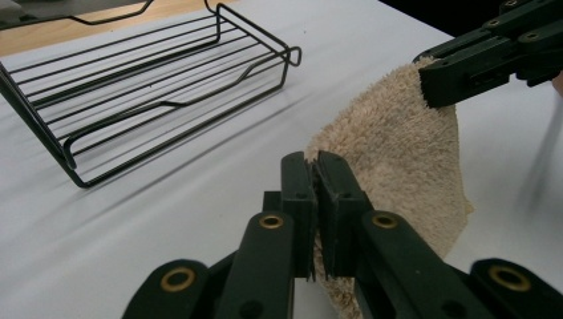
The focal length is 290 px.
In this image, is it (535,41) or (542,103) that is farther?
(542,103)

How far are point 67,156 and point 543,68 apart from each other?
0.242 m

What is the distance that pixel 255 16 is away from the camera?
1.291 feet

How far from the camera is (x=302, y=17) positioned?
40.8cm

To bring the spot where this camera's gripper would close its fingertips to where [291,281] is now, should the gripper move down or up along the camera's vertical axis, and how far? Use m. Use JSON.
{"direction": "down", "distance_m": 0.017}

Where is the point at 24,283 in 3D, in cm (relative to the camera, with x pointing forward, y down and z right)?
(15.7, 6.8, -14.1)

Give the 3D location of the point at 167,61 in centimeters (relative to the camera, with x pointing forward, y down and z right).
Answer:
(30.2, -10.3, -12.0)

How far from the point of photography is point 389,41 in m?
0.398

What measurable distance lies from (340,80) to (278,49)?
8.5 cm

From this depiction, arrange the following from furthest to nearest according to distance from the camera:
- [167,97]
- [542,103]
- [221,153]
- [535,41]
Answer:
[542,103]
[167,97]
[221,153]
[535,41]

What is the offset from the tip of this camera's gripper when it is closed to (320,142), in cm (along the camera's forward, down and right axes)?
(0.9, -1.5, 0.7)

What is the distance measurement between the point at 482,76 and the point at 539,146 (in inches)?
8.70

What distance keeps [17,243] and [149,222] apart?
0.237 feet

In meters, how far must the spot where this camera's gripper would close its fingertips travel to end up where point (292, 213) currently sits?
0.035

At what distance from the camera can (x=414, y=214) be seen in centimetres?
16.2

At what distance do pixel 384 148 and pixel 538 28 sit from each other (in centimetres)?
9.4

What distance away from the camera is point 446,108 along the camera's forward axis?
6.24 inches

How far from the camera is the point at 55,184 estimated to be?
0.196 meters

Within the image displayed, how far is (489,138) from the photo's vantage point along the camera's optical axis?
287 mm

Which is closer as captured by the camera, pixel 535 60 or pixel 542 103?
pixel 535 60

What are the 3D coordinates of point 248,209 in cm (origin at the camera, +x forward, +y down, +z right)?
(20.4, 3.5, -2.3)

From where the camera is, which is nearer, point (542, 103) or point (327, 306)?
point (327, 306)

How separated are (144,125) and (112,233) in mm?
96

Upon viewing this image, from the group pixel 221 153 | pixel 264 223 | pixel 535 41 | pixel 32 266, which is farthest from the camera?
pixel 221 153

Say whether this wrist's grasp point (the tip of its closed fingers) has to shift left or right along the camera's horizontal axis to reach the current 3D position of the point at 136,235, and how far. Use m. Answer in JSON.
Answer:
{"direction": "left", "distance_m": 0.102}

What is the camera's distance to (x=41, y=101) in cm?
24.1

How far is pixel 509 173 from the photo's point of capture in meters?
0.259
